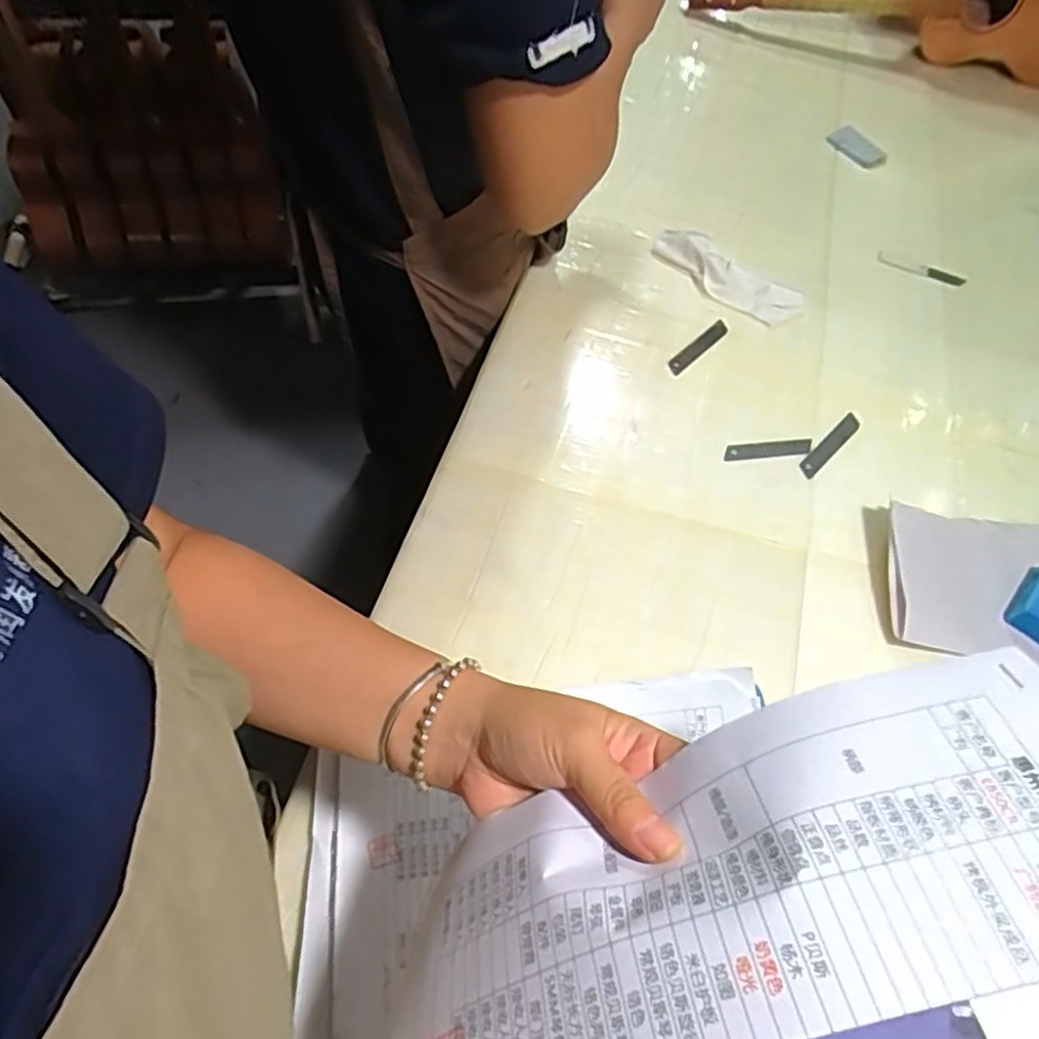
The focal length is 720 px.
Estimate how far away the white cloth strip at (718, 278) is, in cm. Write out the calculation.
Opposite edges: (656, 238), (791, 317)
True size ≈ 16.9 cm
Size in the image = sqrt((791 - 656)^2 + (317 - 238)^2) = 156 px
Distance from the camera = focal length * true size / size in the image = 720 * 16.9 / 156 = 78.0 cm
